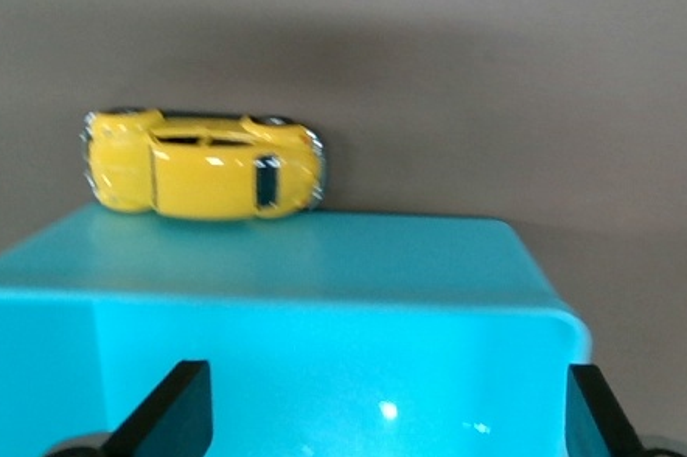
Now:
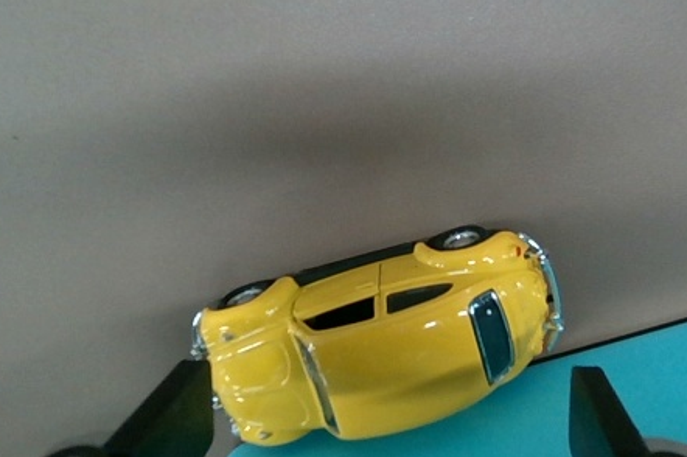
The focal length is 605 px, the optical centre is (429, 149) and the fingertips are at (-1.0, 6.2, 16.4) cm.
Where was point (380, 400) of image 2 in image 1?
[184, 195]
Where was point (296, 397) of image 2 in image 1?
[139, 181]
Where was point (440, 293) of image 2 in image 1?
[242, 146]
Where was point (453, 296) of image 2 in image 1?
[248, 150]
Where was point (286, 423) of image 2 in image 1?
[128, 195]
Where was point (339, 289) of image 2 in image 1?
[185, 126]
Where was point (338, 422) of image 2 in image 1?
[158, 202]
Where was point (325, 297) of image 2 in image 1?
[174, 127]
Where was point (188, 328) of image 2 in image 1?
[84, 124]
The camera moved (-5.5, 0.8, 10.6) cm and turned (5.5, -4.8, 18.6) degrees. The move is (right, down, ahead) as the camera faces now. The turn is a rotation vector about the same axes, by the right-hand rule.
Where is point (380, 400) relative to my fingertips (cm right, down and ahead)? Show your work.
In image 1: (184, 195)
Lens distortion: small
With the camera's turn undone = (184, 195) rotated by (-5.5, 4.8, -18.6) degrees = (273, 318)
Shift in x = 273 − 380 = -107 px
Pixels from centre = 273 − 429 = -156 px
Depth = (focal length × move right − pixels from centre × move ahead) / shift = (605 × (-5.5) − (-156) × 10.6) / (-107) = (-3327.5 − (-1653.6)) / (-107) = -1673.9 / (-107) = 15.6 cm
Right of the camera = (x − centre x) × depth / focal length = (380 − 429) × 15.6 / 605 = -1.3 cm
Down from the camera = (y − centre y) × depth / focal length = (400 − 149) × 15.6 / 605 = 6.5 cm
Offset = (right, down, depth) − fingertips = (-1.3, 6.5, 15.6) − (-1.0, 6.2, 16.4) = (-0.3, 0.3, -0.8) cm
Would closing now pinch that exact spot? yes
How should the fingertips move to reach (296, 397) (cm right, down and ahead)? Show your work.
In image 1: (139, 181)
Lens distortion: small
With the camera's turn undone = (139, 181) rotated by (-5.5, 4.8, -18.6) degrees = (228, 318)
Shift in y = 318 − 397 = -79 px
Pixels from centre = 318 − 149 = 169 px
Depth = (focal length × move down − pixels from centre × move ahead) / shift = (605 × 0.8 − 169 × 10.6) / (-79) = (484 − 1791.4) / (-79) = -1307.4 / (-79) = 16.5 cm
Right of the camera = (x − centre x) × depth / focal length = (296 − 429) × 16.5 / 605 = -3.6 cm
Down from the camera = (y − centre y) × depth / focal length = (397 − 149) × 16.5 / 605 = 6.8 cm
Offset = (right, down, depth) − fingertips = (-3.6, 6.8, 16.5) − (-1.0, 6.2, 16.4) = (-2.6, 0.6, 0.1) cm
Would closing now pinch that exact spot? maybe
